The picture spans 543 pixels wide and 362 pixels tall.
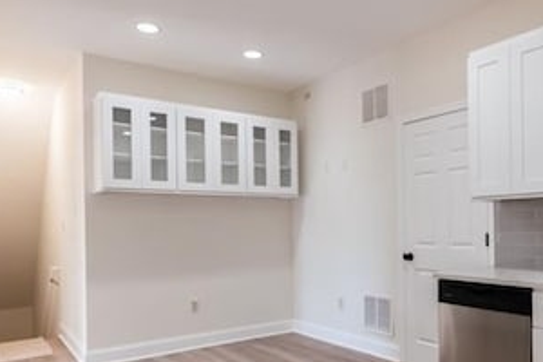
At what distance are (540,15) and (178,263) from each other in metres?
3.69

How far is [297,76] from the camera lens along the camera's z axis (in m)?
5.26

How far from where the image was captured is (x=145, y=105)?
4649mm

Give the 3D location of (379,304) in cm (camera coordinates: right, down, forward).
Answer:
(98, 112, 438)

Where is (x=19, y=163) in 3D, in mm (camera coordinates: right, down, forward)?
(-2857, -159, 6396)

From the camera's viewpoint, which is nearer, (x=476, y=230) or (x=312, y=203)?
(x=476, y=230)

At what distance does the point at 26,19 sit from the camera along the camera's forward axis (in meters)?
4.00

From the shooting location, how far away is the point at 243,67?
5002 millimetres

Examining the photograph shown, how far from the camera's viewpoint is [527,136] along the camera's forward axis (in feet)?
9.00

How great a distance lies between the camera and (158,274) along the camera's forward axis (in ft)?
16.0

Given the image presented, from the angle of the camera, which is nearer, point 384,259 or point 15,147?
point 384,259

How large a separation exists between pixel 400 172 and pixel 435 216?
50 centimetres

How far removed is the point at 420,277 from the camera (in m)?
3.95

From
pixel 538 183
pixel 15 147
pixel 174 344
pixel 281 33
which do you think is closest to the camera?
pixel 538 183

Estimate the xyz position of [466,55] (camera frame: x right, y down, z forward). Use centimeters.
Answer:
(144, -91, 365)

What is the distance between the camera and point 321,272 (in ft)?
17.0

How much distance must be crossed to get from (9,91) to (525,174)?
5.07 m

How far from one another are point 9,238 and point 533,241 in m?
6.33

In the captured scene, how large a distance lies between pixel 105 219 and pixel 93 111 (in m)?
0.94

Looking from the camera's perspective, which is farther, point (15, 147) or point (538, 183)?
point (15, 147)

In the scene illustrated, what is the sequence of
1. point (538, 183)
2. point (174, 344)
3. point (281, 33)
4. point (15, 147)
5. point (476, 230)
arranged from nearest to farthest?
point (538, 183) < point (476, 230) < point (281, 33) < point (174, 344) < point (15, 147)

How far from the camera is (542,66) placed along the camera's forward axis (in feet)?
8.80

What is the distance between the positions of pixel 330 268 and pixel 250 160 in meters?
1.34
